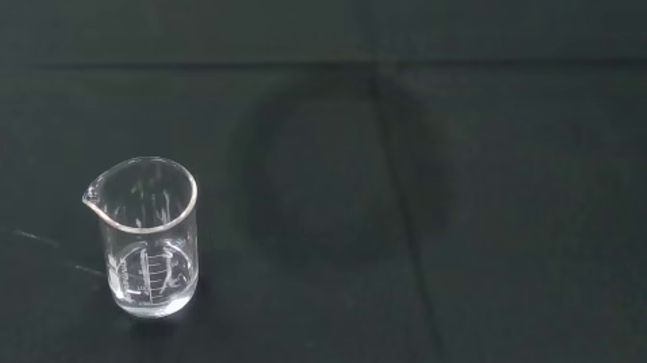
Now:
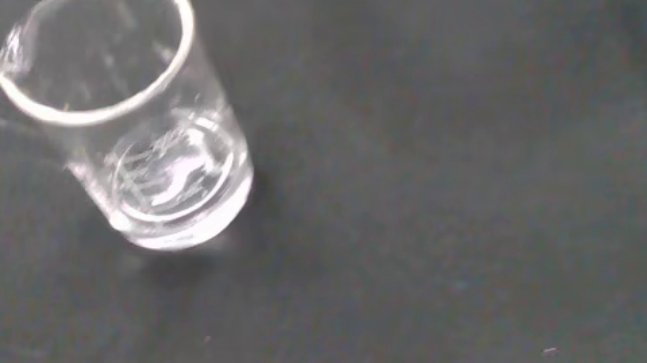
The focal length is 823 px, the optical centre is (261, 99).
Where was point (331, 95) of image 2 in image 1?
[244, 237]
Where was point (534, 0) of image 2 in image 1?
[357, 197]
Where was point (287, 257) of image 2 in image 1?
[218, 325]
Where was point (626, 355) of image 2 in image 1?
out of view
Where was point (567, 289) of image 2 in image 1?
[364, 349]
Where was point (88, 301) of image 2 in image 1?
[99, 343]
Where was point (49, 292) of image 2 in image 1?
[74, 336]
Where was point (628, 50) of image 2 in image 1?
[403, 230]
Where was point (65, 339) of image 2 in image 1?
out of view
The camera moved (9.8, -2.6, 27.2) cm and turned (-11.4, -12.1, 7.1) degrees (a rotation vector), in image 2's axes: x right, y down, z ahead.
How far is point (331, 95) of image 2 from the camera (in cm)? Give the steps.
In image 1: (244, 237)
Lens distortion: small
With the camera's turn undone = (244, 237) rotated by (11.4, 12.1, -7.1) degrees = (426, 63)
Shift in x = 426 - 331 = 95 px
Pixels from centre = 426 - 261 = 165 px
Depth = (focal length · move right - pixels from centre · move ahead) / shift = (823 · 9.8 - 165 · 27.2) / 95 = (8065.4 - 4488) / 95 = 3577.4 / 95 = 37.7 cm
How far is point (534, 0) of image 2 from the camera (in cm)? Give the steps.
In image 1: (357, 197)
Lens distortion: small
With the camera's turn undone = (357, 197) rotated by (11.4, 12.1, -7.1) degrees = (542, 9)
Shift in y = 9 - 0 = 9 px, too small to triangulate
Depth ≈ 38.2 cm
